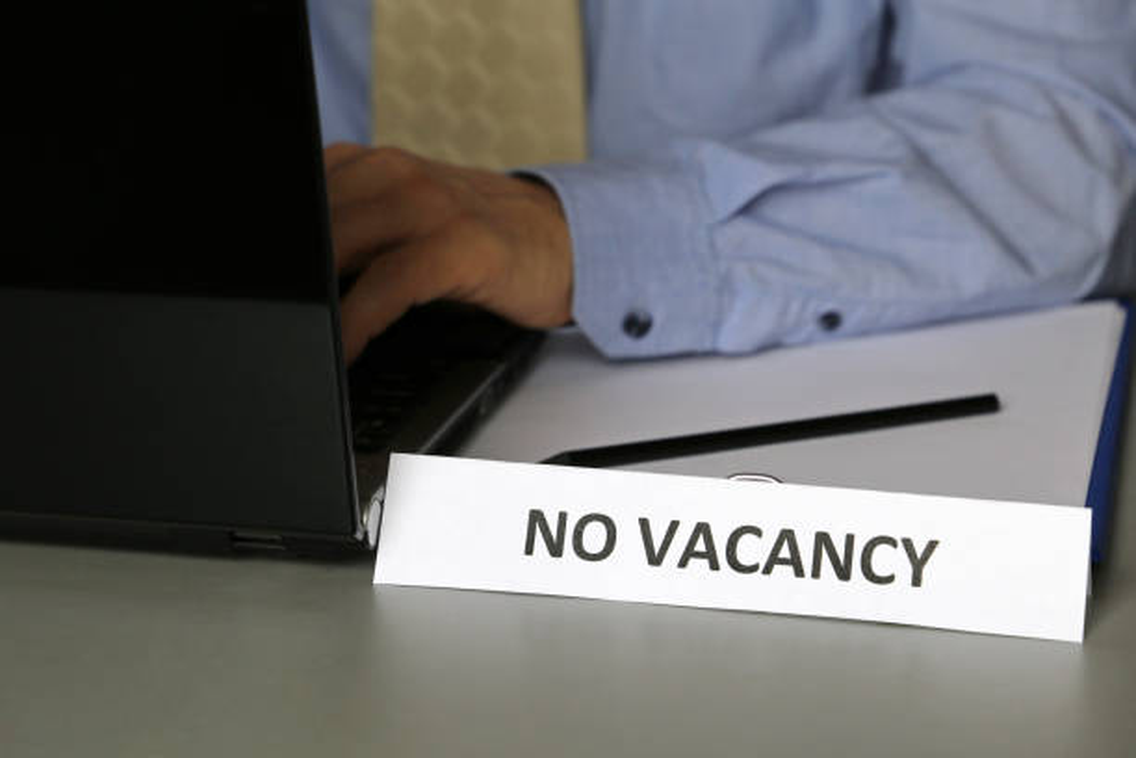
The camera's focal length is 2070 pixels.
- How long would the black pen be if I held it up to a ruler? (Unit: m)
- Approximately 0.164 m
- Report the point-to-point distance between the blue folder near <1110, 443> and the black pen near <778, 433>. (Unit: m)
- Approximately 0.119 m
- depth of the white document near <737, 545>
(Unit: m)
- Approximately 0.639 m
